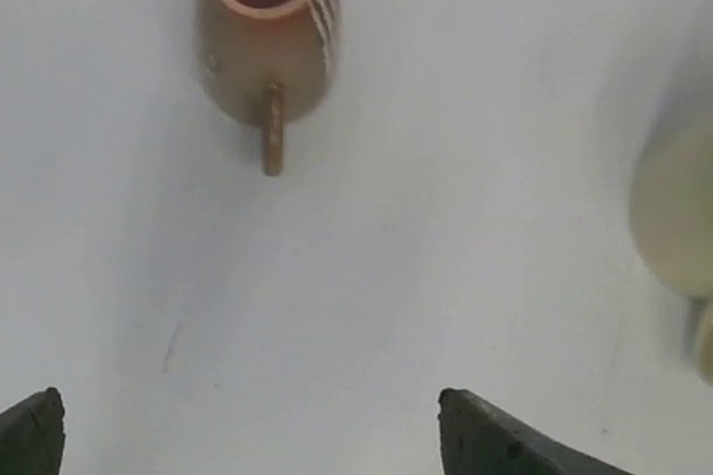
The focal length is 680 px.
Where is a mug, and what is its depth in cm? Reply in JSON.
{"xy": [269, 9], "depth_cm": 24.0}
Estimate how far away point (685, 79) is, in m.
0.313
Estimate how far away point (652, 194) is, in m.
0.298
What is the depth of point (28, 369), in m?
0.322
